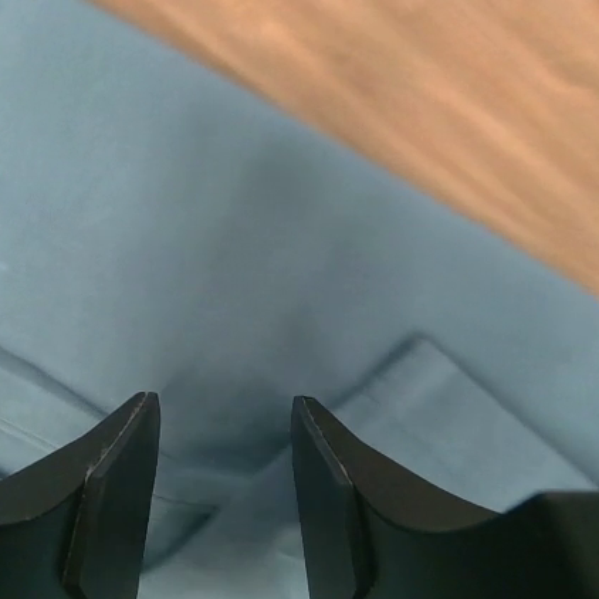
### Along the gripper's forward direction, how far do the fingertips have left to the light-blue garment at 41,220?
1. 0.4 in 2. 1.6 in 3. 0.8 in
2

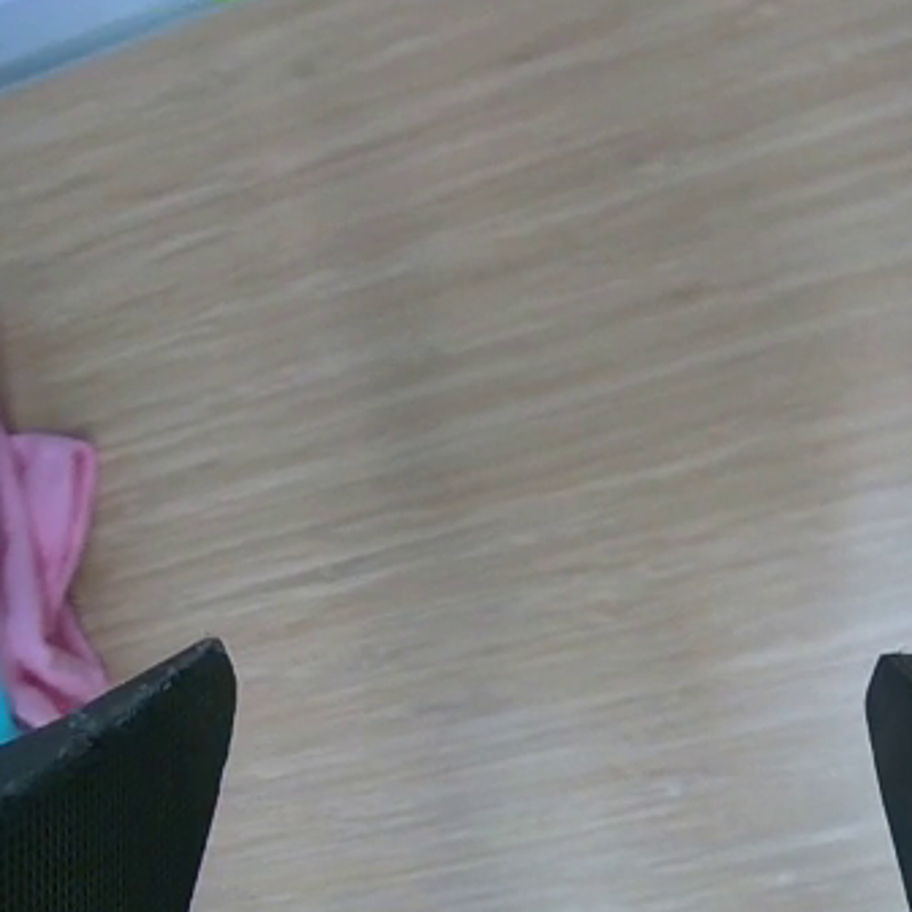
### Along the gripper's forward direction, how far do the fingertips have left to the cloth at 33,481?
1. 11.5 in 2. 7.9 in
2

